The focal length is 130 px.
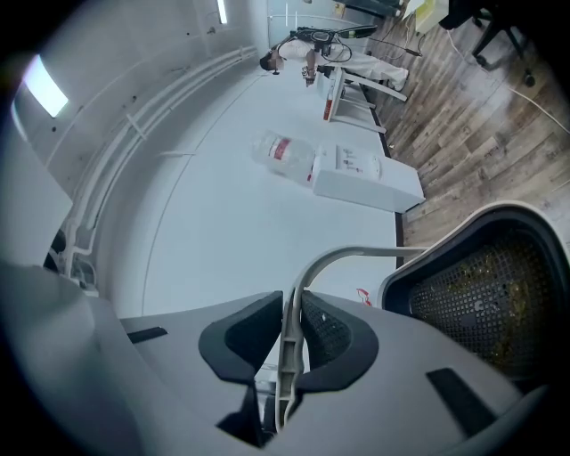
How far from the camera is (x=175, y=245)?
861mm

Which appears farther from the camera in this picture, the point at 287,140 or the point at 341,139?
the point at 341,139

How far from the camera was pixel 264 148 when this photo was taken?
82.4 centimetres

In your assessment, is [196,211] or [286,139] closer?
[286,139]

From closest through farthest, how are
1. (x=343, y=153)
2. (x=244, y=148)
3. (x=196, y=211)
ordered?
(x=343, y=153) < (x=196, y=211) < (x=244, y=148)

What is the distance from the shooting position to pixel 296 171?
2.993 feet

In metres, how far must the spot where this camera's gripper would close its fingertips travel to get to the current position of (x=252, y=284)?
0.799

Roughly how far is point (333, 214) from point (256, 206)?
570 millimetres

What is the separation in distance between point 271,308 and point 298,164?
916 mm

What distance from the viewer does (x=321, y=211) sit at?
97.0 centimetres

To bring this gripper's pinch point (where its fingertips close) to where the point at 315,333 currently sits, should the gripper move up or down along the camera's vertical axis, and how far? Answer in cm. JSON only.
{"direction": "down", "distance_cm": 2.1}

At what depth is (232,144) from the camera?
45.98 inches

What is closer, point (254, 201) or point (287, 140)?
point (287, 140)

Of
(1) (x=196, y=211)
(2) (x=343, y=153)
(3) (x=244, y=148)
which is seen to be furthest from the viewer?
(3) (x=244, y=148)

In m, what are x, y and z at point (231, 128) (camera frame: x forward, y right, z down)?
(1.249, -0.643, -1.106)

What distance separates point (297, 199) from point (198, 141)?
135.1 cm

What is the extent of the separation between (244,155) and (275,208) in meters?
0.631

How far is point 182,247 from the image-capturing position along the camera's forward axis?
33.83 inches

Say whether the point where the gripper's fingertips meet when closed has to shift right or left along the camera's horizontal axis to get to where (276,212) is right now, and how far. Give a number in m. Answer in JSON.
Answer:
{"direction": "left", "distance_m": 0.077}

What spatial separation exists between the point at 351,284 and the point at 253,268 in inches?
26.00

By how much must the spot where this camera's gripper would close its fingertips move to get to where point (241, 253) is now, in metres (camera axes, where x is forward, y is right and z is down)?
(0.758, -0.304, 0.126)

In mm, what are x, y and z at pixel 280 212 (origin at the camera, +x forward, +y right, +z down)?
(961, -52, -104)

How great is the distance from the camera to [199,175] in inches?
41.49

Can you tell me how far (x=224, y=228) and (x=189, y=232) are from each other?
30.7 centimetres

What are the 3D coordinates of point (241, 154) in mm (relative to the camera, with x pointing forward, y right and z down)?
(1125, -431, -672)

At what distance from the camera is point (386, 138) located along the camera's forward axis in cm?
119.3

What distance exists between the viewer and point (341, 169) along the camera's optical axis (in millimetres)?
742
